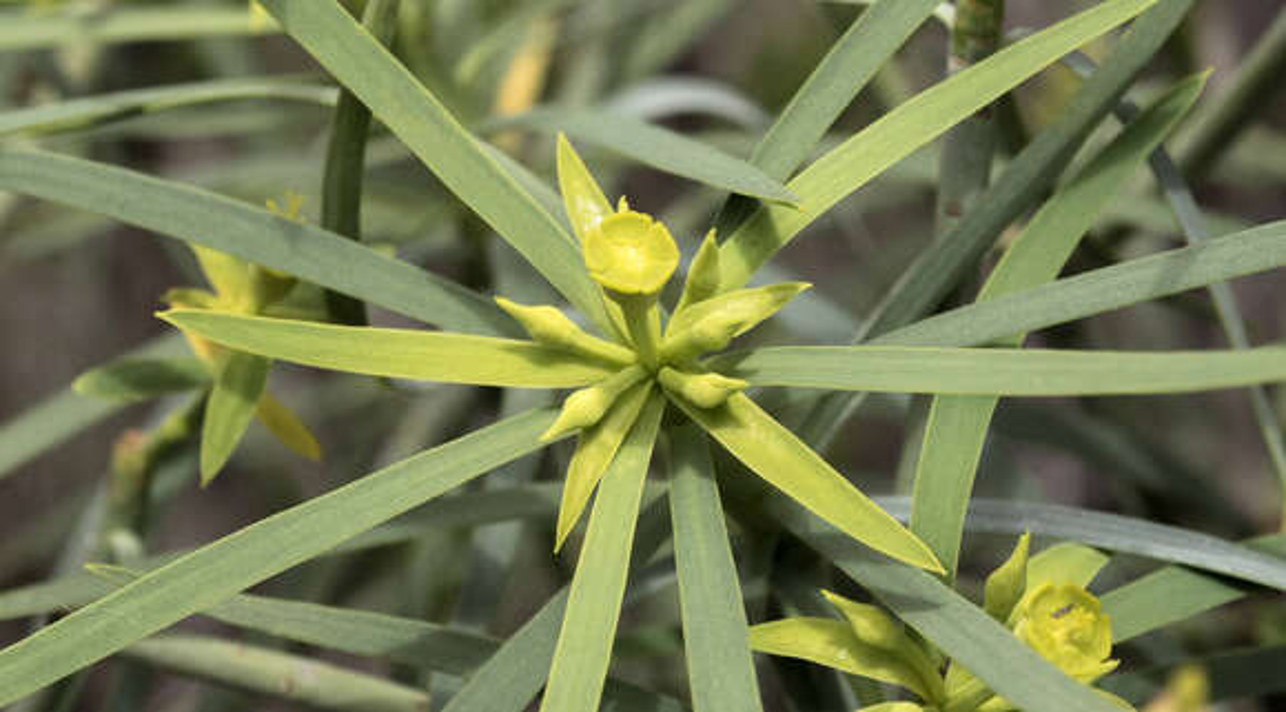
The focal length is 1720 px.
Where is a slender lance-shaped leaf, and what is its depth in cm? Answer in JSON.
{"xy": [1014, 276], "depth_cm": 14.5}
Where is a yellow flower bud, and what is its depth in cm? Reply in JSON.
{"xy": [723, 320], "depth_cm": 13.2}
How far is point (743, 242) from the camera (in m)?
0.140
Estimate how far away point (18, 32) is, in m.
0.183
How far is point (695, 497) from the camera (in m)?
0.134
